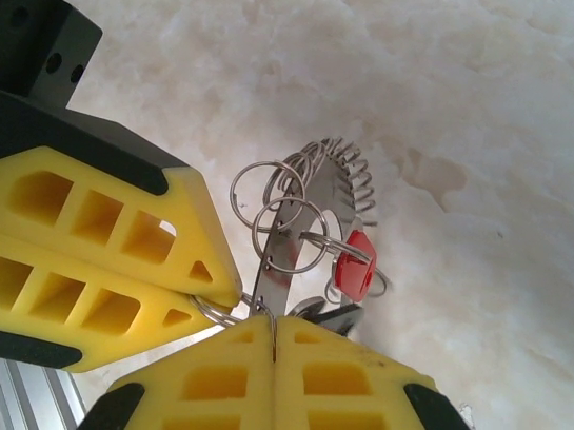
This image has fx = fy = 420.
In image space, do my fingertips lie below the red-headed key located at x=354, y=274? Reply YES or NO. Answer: YES.
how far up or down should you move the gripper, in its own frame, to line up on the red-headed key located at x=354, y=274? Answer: It's 2.2 cm down.
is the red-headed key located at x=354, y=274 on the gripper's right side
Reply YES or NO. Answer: YES
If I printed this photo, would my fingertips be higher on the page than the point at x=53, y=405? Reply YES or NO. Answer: YES.
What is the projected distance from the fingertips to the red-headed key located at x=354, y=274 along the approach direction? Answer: It's 5.0 cm.
